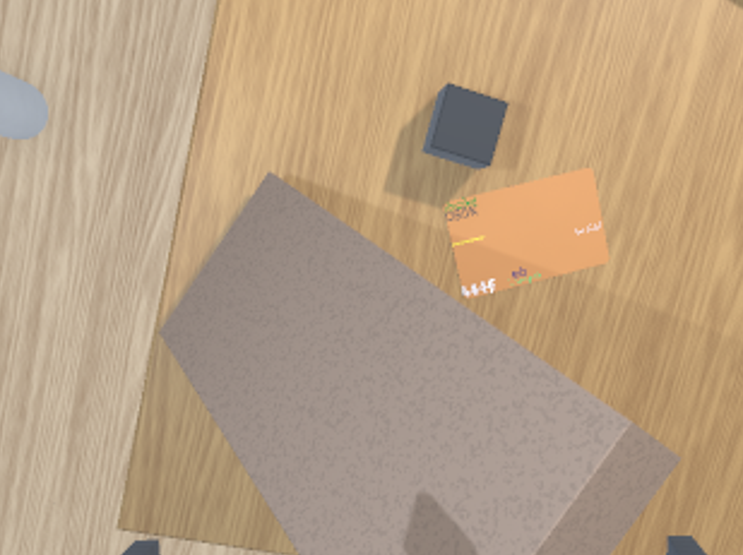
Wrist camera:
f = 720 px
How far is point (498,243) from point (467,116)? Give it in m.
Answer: 0.07 meters
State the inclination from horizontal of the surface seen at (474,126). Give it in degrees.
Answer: 0 degrees
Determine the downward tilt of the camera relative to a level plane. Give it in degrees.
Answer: 84 degrees
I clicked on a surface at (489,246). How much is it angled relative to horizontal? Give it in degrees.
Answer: 0 degrees
